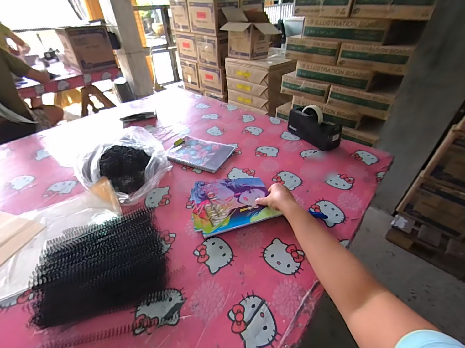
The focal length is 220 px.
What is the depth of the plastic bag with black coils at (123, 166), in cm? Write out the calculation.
Opposite edges: (86, 188), (153, 135)
Actual size ≈ 27.2 cm
Apparent size = √((153 - 86)² + (188 - 135)²) = 85 px
Distance = focal length · actual size / apparent size = 220 · 27.2 / 85 = 70.4 cm
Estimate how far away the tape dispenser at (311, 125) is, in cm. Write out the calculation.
Opposite edges: (289, 111), (340, 141)
Actual size ≈ 22.1 cm
Apparent size = √((340 - 289)² + (141 - 111)²) = 59 px
Distance = focal length · actual size / apparent size = 220 · 22.1 / 59 = 82.4 cm
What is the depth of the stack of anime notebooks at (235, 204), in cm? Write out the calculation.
Opposite edges: (191, 213), (267, 190)
Actual size ≈ 21.4 cm
Apparent size = √((267 - 191)² + (213 - 190)²) = 79 px
Distance = focal length · actual size / apparent size = 220 · 21.4 / 79 = 59.6 cm
